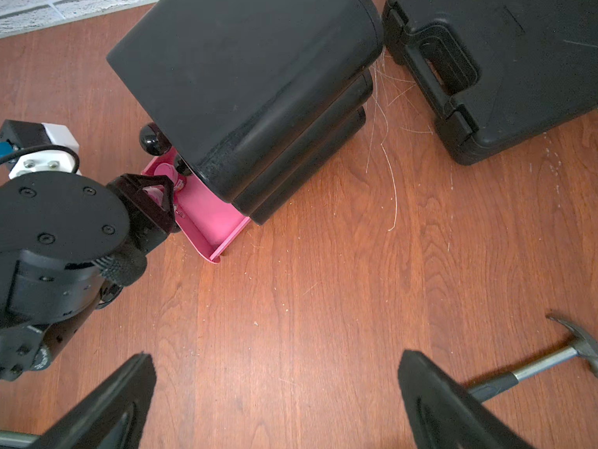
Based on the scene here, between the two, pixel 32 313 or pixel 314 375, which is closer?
pixel 32 313

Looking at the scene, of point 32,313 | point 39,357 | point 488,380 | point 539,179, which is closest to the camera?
point 32,313

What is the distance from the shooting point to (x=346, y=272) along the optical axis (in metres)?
0.351

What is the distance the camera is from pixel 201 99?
0.213m

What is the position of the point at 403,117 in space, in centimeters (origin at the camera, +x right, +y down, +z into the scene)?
(14.4, -13.9, 37.5)

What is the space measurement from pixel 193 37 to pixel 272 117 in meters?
0.106

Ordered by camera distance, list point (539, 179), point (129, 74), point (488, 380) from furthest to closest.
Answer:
point (539, 179)
point (488, 380)
point (129, 74)

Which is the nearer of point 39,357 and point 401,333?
point 39,357

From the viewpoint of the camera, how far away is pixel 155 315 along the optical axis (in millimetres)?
372

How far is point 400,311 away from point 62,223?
0.340m

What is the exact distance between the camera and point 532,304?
32.3 cm

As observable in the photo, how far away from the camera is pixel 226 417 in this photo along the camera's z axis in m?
0.339

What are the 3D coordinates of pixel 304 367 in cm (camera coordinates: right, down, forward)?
(0.6, 16.9, 33.9)

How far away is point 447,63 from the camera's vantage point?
345mm

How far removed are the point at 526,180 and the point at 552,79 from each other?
0.344 ft

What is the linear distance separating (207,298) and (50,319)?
9.29 inches

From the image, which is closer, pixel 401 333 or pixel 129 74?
pixel 129 74

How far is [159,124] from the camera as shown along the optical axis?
8.38 inches

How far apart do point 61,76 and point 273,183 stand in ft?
1.734

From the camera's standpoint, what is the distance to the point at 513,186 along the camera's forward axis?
1.135 ft

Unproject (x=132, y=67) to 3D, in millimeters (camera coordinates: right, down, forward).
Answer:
(-153, -134, 228)

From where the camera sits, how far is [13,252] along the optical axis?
11.7cm

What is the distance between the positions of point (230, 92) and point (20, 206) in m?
0.155
